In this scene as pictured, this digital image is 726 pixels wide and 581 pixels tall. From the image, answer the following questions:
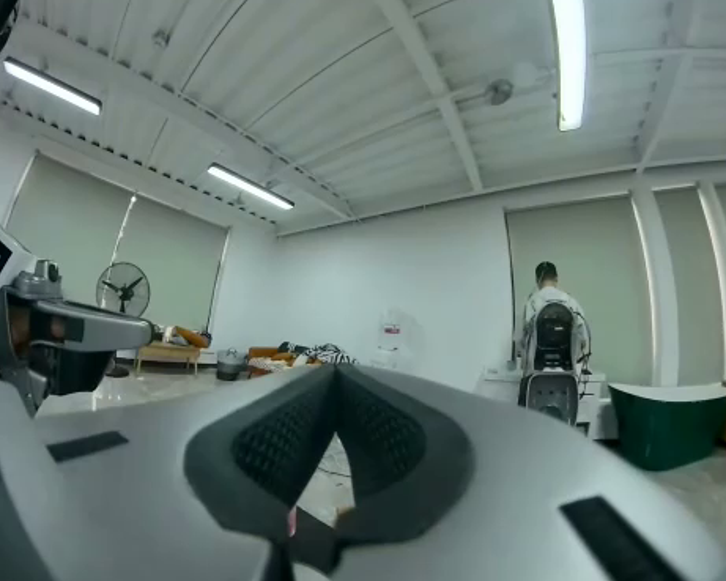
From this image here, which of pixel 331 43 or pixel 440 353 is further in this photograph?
pixel 440 353

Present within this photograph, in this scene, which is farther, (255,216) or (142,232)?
(255,216)

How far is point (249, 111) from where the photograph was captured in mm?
1603

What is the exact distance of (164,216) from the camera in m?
2.933

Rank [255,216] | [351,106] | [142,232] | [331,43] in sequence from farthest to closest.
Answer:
[255,216]
[142,232]
[351,106]
[331,43]

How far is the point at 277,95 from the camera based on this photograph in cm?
145.5

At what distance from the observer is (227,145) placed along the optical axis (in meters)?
1.803

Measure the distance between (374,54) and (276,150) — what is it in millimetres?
1504

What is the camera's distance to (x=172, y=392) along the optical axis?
2.215 metres

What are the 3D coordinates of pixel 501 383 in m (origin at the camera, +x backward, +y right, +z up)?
(-1.893, 1.186, -0.823)

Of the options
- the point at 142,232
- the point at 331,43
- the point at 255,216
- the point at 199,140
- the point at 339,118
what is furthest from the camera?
the point at 255,216

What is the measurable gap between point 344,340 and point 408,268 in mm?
1352

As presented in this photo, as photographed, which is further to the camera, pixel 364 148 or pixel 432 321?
pixel 432 321

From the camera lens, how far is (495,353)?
2330 millimetres

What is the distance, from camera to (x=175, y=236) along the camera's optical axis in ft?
10.229

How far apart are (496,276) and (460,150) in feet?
4.486

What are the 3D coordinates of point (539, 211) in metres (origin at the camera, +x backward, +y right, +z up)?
(-2.243, 1.991, 0.801)

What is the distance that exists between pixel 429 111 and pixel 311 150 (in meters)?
1.280

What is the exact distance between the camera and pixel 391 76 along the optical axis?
1.289 m

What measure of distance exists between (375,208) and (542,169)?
83.75 inches

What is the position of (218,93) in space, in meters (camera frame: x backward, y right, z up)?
(-1.360, -1.226, 1.642)

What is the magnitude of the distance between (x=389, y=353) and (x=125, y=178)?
4.408m

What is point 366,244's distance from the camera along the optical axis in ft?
11.117
